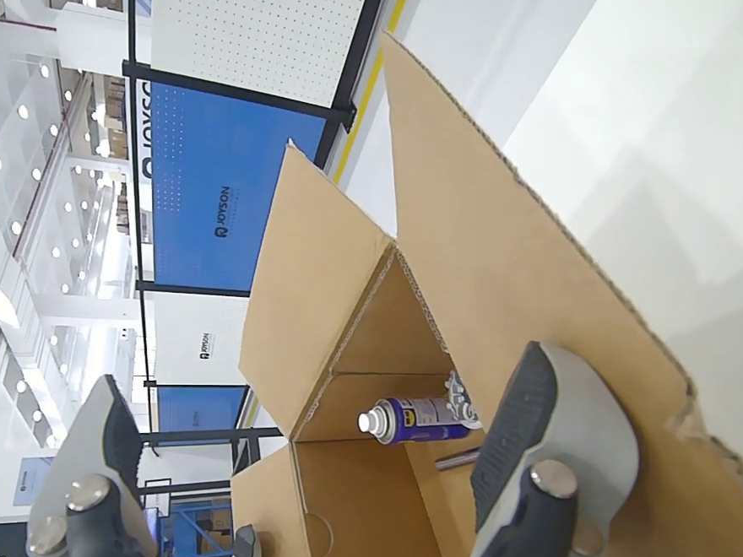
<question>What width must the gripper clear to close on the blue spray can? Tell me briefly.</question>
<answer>4 centimeters wide.</answer>
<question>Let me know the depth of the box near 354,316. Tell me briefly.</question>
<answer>Close to 32 centimeters.</answer>
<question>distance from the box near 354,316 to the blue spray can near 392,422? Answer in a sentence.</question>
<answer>The distance is about 11 centimeters.</answer>
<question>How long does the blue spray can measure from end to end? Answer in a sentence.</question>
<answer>It's 9 centimeters long.</answer>
